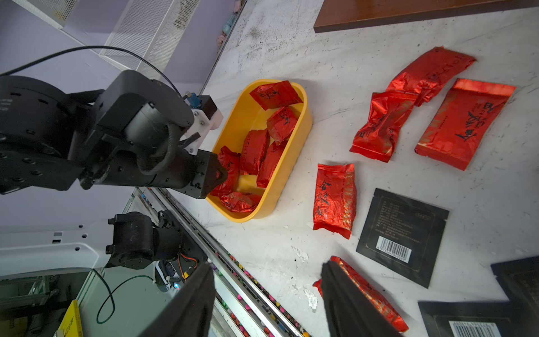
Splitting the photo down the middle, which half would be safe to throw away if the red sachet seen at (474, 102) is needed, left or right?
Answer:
Left
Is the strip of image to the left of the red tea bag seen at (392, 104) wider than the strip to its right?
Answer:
Yes
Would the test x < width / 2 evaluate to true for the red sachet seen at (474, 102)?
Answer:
No
